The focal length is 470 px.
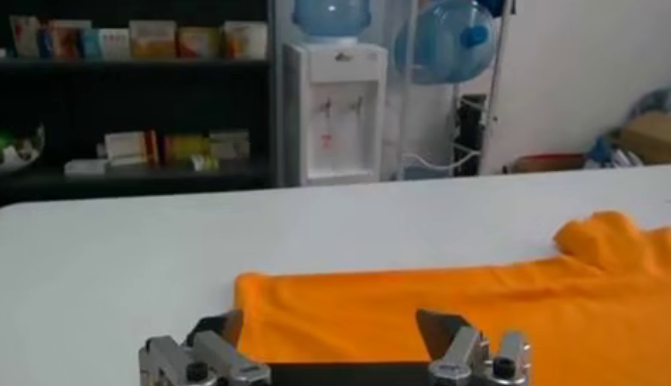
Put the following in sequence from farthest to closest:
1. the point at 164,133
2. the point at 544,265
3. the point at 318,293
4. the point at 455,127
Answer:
1. the point at 455,127
2. the point at 164,133
3. the point at 544,265
4. the point at 318,293

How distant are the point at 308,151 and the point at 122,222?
3.604 feet

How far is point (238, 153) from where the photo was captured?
1772 millimetres

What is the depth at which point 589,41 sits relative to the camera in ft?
7.007

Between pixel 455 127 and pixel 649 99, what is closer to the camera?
pixel 455 127

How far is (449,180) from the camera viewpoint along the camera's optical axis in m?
0.669

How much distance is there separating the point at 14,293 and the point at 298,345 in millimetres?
260

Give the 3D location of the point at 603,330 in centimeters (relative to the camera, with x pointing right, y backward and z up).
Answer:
(21.2, -37.0, -10.8)

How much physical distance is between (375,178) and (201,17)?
85.4cm

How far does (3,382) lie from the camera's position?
29.7cm

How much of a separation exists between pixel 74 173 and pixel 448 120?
1.516 m

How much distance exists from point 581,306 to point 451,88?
1753 mm

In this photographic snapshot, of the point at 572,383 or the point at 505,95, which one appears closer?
the point at 572,383

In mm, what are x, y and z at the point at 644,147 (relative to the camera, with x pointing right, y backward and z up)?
(1379, -2129, 200)

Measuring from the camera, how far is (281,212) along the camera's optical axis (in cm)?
55.5

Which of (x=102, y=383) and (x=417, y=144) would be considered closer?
(x=102, y=383)

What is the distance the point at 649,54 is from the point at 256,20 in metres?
1.824

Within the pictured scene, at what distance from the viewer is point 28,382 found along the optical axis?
0.298m

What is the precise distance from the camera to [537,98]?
2.185 meters

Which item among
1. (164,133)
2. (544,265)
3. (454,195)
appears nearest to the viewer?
(544,265)

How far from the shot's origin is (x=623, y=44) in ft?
7.151

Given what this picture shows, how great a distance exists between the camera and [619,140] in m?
2.252

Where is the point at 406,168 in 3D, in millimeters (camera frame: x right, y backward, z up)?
(297, -1992, 100)
